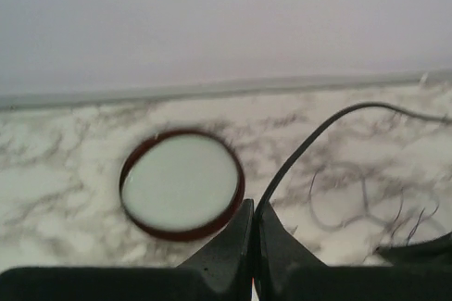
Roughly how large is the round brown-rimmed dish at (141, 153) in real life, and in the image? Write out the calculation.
True span ≈ 20.2 cm
Edges: (119, 184), (244, 184)
Span in the image = 244 − 119 = 125 px
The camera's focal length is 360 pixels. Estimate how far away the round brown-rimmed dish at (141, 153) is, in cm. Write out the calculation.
Distance from the camera = focal length × true span / span in the image = 360 × 20.2 / 125 = 58.2 cm
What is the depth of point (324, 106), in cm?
73.7
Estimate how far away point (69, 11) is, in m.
0.538
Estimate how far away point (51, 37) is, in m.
0.573
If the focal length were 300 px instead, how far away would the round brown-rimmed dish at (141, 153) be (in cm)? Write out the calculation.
Distance from the camera = focal length × true span / span in the image = 300 × 20.2 / 125 = 48.5 cm
